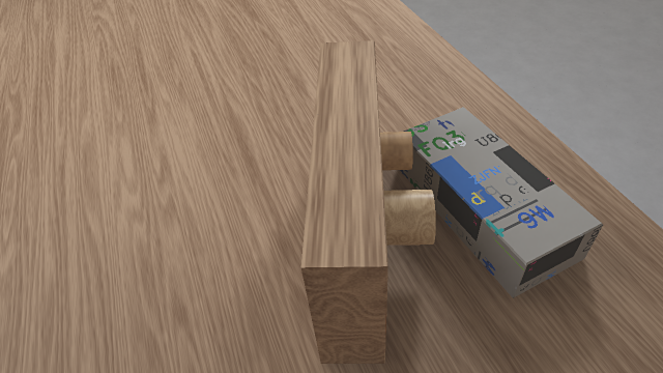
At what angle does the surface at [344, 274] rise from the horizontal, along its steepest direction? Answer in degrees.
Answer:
90 deg.
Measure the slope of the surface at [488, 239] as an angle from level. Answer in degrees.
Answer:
90 deg.
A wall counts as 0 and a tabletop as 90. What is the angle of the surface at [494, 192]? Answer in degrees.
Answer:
90 deg.
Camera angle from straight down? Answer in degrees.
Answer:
43 deg.
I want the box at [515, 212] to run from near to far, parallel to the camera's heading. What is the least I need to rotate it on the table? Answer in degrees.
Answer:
23 deg.
